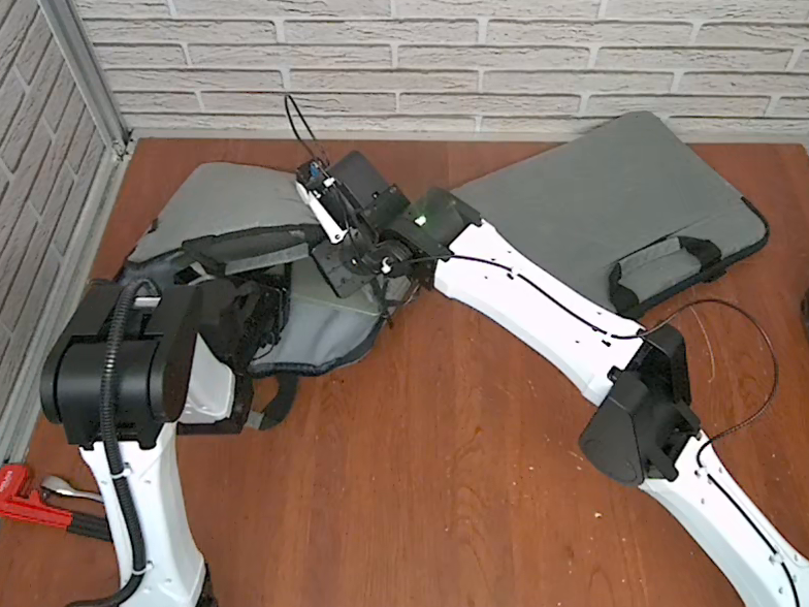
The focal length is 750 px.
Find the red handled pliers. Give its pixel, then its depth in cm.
(9, 491), 85.1 cm
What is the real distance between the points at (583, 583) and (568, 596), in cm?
2.2
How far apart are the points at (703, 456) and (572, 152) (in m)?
0.63
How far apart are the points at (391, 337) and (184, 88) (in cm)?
54.0
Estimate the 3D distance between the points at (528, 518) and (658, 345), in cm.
36.0
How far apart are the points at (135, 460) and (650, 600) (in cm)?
56.1
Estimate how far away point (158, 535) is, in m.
0.60
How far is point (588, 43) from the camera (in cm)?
113.7
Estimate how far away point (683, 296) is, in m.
1.04
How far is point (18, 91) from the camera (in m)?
0.99
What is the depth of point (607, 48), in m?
1.15
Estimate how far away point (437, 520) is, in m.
0.85
